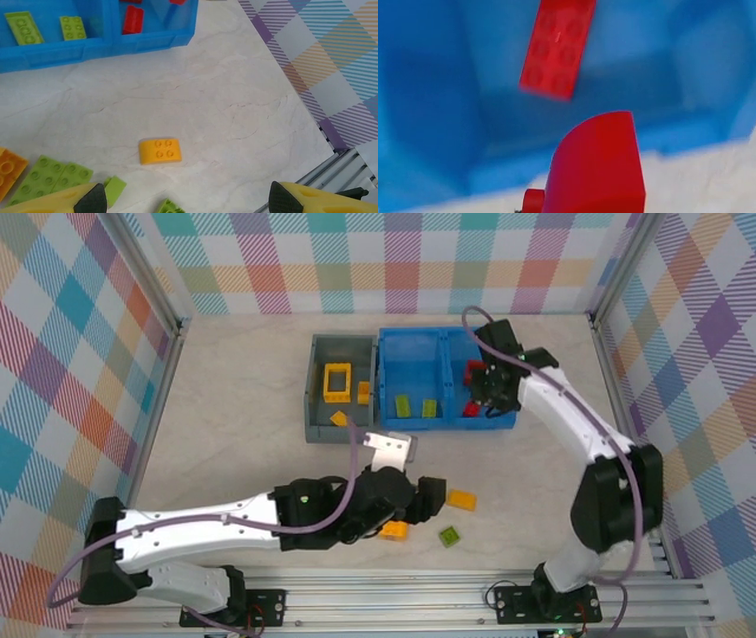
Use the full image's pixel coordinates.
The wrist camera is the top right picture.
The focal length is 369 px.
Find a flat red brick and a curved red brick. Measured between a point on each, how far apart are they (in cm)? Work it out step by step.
Flat red brick: pixel (559, 39), depth ≈ 21.4 cm
Curved red brick: pixel (593, 169), depth ≈ 6.3 cm
Offset across the image ≈ 4.5 cm
Depth offset = 21.4 - 6.3 = 15.1 cm
Straight-line distance = √(offset across the image² + depth offset²) = √(4.5² + 15.1²) = 15.8 cm
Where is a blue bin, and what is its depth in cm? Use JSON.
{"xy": [736, 55], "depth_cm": 14.2}
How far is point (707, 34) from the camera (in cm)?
16.7
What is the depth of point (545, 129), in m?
0.23
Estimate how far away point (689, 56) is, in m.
0.20
